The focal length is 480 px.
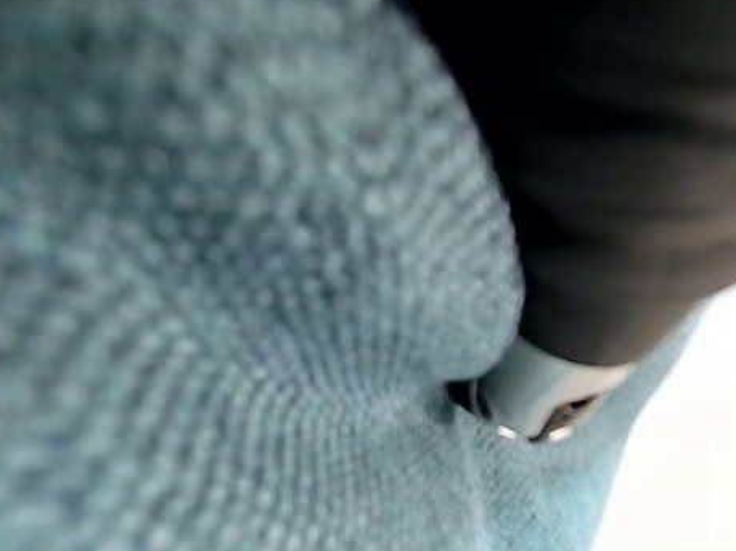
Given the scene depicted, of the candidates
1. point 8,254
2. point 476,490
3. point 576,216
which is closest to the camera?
point 8,254

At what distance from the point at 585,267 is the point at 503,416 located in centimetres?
3.3

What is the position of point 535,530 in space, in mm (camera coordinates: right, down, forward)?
(40, 60, 109)

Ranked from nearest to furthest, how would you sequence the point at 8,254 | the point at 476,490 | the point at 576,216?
the point at 8,254 → the point at 576,216 → the point at 476,490

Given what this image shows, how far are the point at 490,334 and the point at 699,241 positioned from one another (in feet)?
0.099

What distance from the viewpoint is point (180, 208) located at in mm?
52

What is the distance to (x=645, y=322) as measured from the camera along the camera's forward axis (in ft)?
0.235

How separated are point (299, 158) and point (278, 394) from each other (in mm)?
29

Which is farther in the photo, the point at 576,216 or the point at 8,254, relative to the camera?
the point at 576,216

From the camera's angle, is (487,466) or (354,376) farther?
(487,466)

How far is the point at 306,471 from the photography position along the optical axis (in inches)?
2.46

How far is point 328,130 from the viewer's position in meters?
0.055

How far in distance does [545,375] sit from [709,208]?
0.033 m

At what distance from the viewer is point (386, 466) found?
7.5 cm

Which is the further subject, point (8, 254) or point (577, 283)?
point (577, 283)

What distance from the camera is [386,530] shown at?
0.071 metres

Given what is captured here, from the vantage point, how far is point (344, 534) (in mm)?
65

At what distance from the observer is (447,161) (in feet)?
0.206

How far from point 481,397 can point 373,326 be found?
0.033 metres

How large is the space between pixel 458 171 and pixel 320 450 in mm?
41

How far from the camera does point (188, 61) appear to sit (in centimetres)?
4.8

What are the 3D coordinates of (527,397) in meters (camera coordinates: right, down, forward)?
(0.028, 0.021, 0.082)

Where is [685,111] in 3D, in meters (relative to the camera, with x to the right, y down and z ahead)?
(0.035, -0.018, 0.056)
